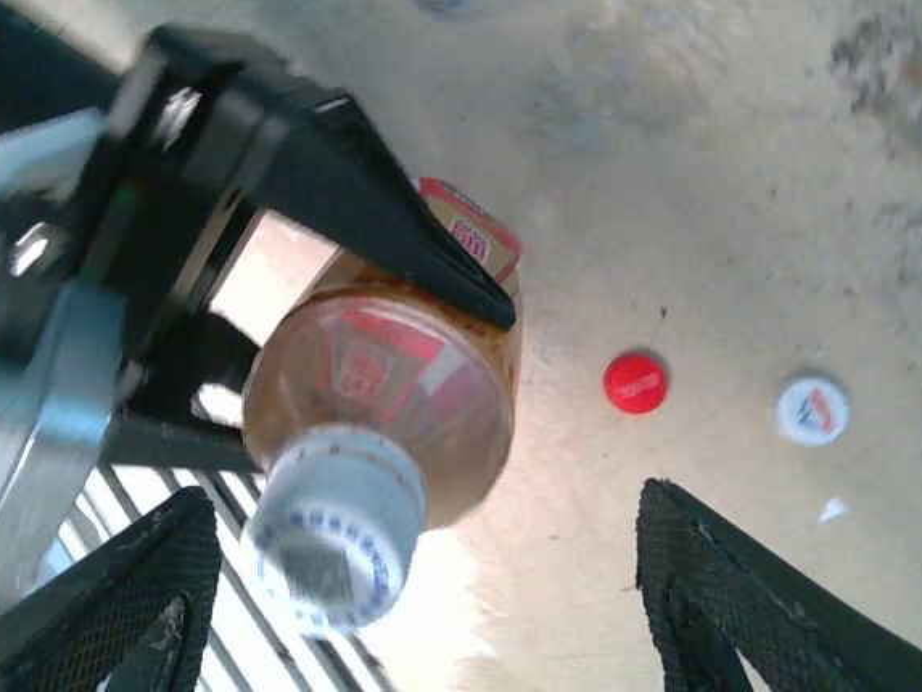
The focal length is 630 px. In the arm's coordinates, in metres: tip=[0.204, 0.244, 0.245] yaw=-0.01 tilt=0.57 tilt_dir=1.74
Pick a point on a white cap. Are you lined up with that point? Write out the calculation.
White cap: at (333, 530)
Spot straight below the gripper: (452, 465)
Error right in the picture ≈ -0.015 m
Error up in the picture ≈ -0.003 m
Picture right, in the arm's axes = (cos(yaw), sin(yaw)) = (cos(-0.01), sin(-0.01)) = (1.000, -0.010)
Picture up, in the arm's axes = (-sin(yaw), cos(yaw)) = (0.010, 1.000)
Move = error right * picture right + error up * picture up = -0.015 * (1.000, -0.010) + (-0.003) * (0.010, 1.000) = (-0.015, -0.003) m
Goal = tip + move = (0.204, 0.244) + (-0.015, -0.003) = (0.189, 0.241) m
Length of the move = sqrt((-0.015)^2 + (-0.003)^2) = 0.015 m
Lined up (within 0.02 m)? 0.015 < 0.02, so yes
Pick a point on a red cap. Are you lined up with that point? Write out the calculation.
Red cap: at (634, 378)
Spot straight below the gripper: (452, 465)
Error right in the picture ≈ 0.076 m
Error up in the picture ≈ 0.009 m
Picture right, in the arm's axes = (cos(yaw), sin(yaw)) = (cos(-0.01), sin(-0.01)) = (1.000, -0.010)
Picture up, in the arm's axes = (-sin(yaw), cos(yaw)) = (0.010, 1.000)
Move = error right * picture right + error up * picture up = 0.076 * (1.000, -0.010) + 0.009 * (0.010, 1.000) = (0.076, 0.008) m
Goal = tip + move = (0.204, 0.244) + (0.076, 0.008) = (0.280, 0.252) m
Length of the move = sqrt(0.076^2 + 0.008^2) = 0.076 m
Lined up (within 0.02 m)? 0.076 >= 0.02, so no
